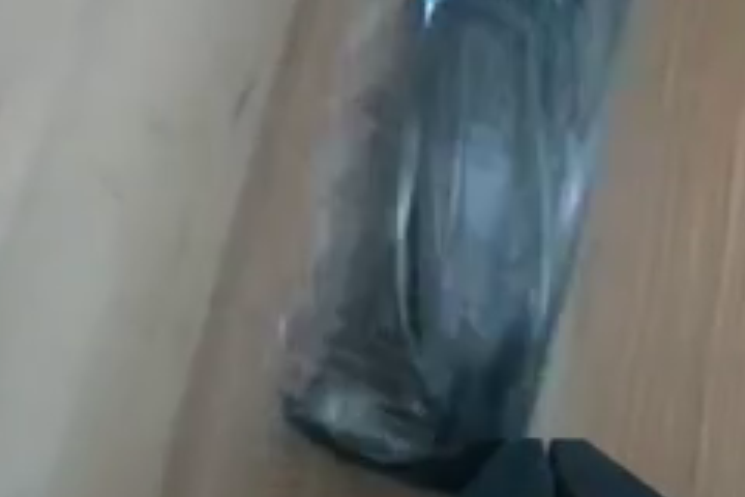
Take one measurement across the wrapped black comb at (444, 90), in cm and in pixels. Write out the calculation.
Actual size ≈ 3.0 cm
Edge pixels: (348, 70), (603, 124)
Apparent size = √((603 − 348)² + (124 − 70)²) = 261 px
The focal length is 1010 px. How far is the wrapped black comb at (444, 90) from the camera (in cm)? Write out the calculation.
Distance = focal length × actual size / apparent size = 1010 × 3.0 / 261 = 11.6 cm
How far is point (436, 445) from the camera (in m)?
0.101
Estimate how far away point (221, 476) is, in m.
0.098
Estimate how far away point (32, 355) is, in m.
0.096
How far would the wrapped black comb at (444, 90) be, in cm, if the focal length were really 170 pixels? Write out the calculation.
Distance = focal length × actual size / apparent size = 170 × 3.0 / 261 = 2.0 cm
